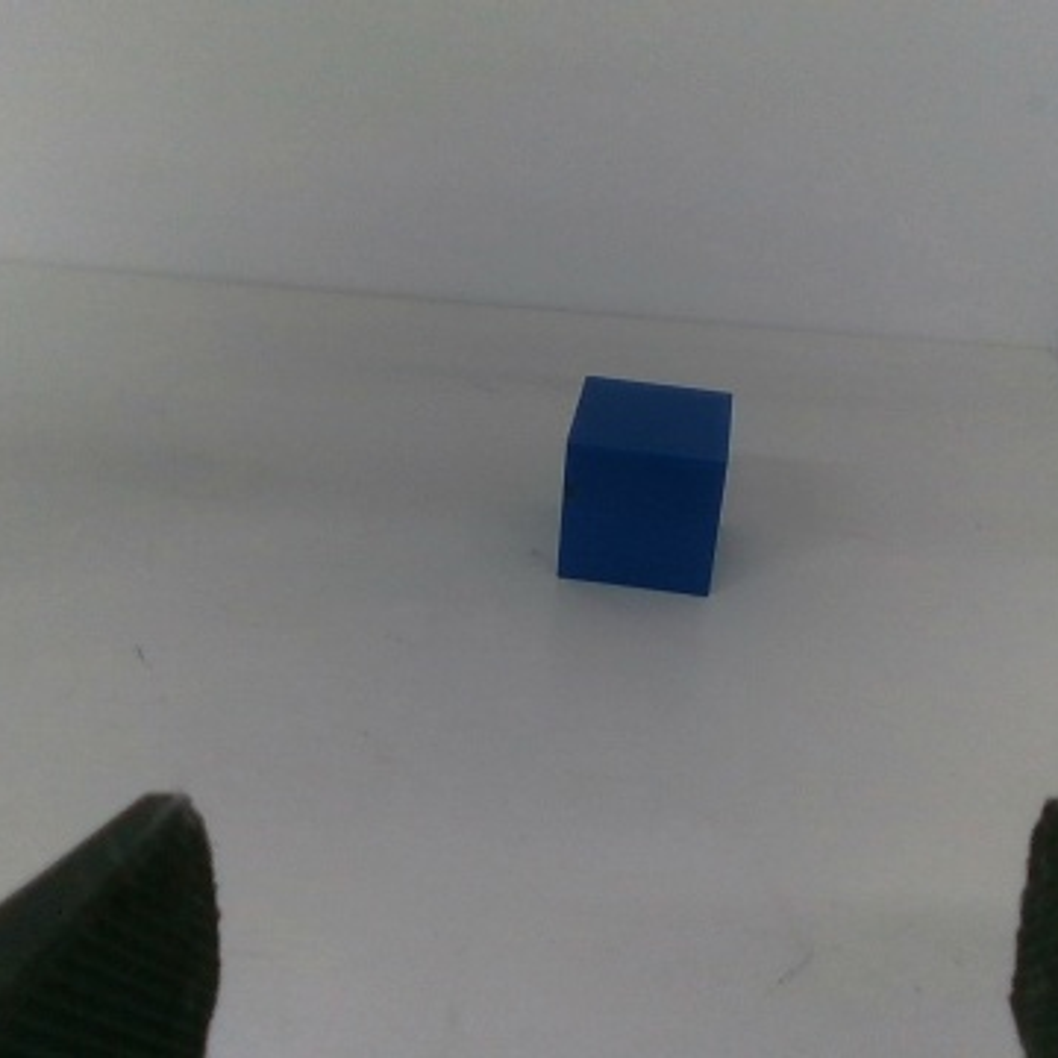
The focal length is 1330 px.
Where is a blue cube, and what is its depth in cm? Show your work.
Position in the image: (645, 486)
Opposite edges: (630, 585), (655, 384)
Apparent span = sqrt((655 - 630)**2 + (585 - 384)**2) = 203 px
Real span ~ 7.0 cm
Depth = focal length * real span / apparent span = 1330 * 7.0 / 203 = 45.9 cm
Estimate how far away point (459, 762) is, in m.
0.359
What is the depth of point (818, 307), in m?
0.646
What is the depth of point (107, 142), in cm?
62.5
